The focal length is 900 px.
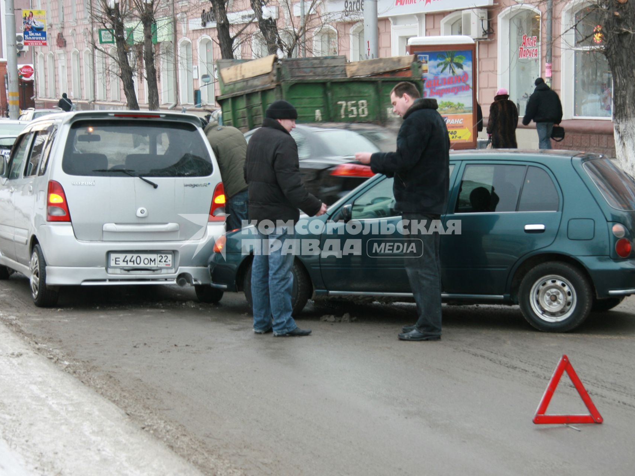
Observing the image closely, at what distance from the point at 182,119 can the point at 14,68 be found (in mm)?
24555

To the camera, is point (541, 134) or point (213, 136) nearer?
point (213, 136)

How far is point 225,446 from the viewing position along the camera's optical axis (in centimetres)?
451

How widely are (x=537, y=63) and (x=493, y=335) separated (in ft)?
60.4

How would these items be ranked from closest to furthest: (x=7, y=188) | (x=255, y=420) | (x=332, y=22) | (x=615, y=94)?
(x=255, y=420), (x=7, y=188), (x=615, y=94), (x=332, y=22)

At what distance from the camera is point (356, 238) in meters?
7.30

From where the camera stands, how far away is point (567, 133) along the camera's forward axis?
22509 millimetres

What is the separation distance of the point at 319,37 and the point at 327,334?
25.8 meters

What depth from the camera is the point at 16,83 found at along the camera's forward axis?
30495mm

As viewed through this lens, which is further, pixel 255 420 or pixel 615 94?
pixel 615 94

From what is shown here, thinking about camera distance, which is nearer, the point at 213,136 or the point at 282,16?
the point at 213,136

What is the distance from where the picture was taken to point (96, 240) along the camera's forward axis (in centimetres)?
779

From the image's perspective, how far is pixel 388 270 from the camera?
7.22 m

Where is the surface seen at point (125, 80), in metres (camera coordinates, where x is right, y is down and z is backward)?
(-7.33, -6.00, -34.32)

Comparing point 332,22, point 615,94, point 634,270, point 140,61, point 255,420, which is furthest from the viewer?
point 140,61

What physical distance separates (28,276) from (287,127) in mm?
3127

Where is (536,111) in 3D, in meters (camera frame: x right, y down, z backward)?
(4.26, -2.47, -17.50)

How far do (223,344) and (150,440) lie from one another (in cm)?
213

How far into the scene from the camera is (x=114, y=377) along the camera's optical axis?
18.8 ft

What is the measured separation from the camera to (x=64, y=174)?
774cm

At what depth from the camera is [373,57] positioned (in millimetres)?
18889

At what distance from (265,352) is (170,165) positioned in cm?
240

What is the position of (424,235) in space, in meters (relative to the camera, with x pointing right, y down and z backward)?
(0.78, -0.02, -6.60)
